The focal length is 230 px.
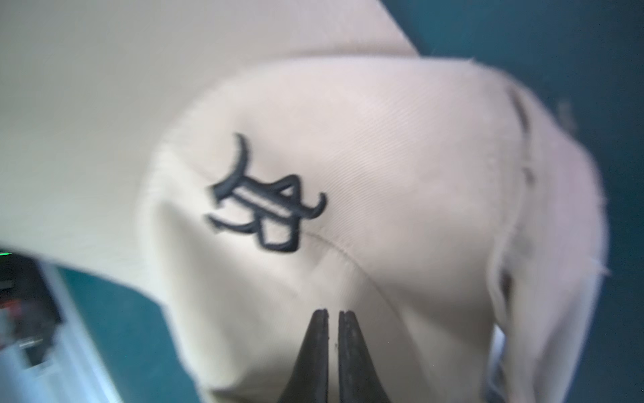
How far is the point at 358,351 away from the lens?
70 millimetres

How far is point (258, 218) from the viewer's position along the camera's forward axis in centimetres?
11.6

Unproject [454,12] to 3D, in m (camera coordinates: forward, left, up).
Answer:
(0.111, -0.062, 0.085)

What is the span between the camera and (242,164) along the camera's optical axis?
112 millimetres

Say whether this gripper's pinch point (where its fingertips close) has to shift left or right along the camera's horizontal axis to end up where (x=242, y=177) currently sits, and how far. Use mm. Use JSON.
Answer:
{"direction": "left", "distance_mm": 43}

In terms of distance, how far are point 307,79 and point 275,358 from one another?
13.1cm

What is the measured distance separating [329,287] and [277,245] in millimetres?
33

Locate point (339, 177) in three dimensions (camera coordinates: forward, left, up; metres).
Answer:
(0.109, -0.005, 0.009)

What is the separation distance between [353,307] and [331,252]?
0.026 m

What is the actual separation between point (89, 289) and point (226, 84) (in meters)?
0.246

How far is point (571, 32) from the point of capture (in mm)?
97

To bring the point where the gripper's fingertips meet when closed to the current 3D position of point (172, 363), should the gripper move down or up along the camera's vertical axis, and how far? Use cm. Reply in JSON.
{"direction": "down", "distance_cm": 7.0}

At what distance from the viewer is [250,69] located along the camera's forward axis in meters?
0.113

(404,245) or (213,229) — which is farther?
(213,229)

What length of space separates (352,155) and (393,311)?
70 mm

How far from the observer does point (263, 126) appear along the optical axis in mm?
112

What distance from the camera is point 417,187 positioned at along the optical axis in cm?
10.1

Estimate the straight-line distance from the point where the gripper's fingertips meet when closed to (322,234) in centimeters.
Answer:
3.8

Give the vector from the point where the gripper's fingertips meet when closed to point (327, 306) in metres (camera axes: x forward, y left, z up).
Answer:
(0.016, 0.001, 0.000)

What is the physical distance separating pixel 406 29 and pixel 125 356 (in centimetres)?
31.0

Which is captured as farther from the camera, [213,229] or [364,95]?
[213,229]

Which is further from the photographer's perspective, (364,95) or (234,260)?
(234,260)

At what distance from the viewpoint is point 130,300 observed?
19.4 centimetres

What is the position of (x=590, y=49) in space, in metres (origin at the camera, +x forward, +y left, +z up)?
(0.095, -0.110, 0.058)

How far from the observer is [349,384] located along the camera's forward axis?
6.0 centimetres
